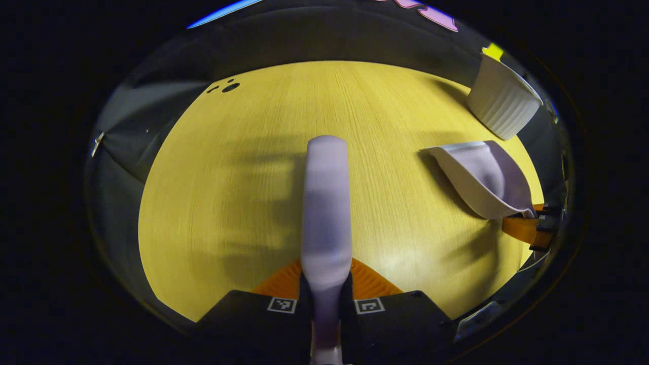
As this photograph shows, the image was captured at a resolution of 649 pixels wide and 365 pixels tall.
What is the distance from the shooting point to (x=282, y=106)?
259 millimetres

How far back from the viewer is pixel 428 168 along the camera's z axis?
0.647ft

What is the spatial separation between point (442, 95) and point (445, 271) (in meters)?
0.468

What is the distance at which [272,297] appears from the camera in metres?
0.067

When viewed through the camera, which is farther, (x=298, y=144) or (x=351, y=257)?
(x=298, y=144)

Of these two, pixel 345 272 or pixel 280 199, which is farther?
pixel 280 199

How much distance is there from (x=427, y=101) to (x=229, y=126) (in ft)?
1.389

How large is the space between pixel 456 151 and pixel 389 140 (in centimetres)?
12.7

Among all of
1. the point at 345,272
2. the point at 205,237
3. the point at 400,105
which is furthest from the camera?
the point at 400,105

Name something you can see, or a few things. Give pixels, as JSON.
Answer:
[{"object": "dustpan", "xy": [481, 177]}]

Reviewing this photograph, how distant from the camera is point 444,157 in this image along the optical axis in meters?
0.176

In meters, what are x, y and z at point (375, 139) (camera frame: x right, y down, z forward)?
(0.074, -0.076, 0.219)

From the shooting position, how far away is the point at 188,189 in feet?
0.642

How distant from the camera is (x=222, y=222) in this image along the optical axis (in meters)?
0.174

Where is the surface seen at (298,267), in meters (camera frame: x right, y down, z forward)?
(-0.021, 0.075, 0.114)

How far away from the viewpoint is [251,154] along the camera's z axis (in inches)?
8.47

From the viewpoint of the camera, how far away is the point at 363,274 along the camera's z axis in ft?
0.333

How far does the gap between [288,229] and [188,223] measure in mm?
163
